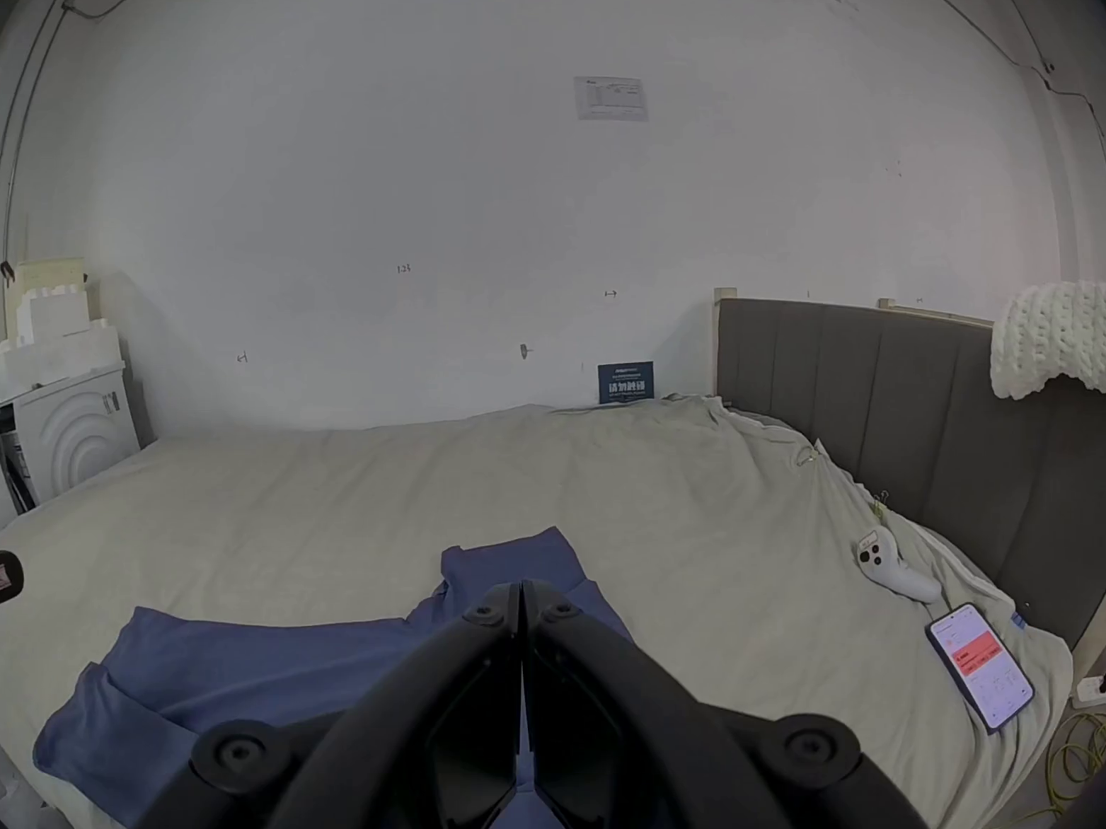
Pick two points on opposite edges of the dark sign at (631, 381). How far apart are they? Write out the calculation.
Real size ≈ 17.6 cm
Edge pixels: (598, 384), (653, 380)
Apparent size = √((653 - 598)² + (384 - 380)²) = 55 px
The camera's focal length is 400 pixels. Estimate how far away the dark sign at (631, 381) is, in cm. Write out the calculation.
Distance from the camera = focal length · real size / apparent size = 400 · 17.6 / 55 = 128.0 cm
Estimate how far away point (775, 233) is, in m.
1.099
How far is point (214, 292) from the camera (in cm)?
109.1
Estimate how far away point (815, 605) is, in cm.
33.9
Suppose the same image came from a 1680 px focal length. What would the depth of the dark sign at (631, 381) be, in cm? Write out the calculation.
Distance from the camera = focal length · real size / apparent size = 1680 · 17.6 / 55 = 537.6 cm
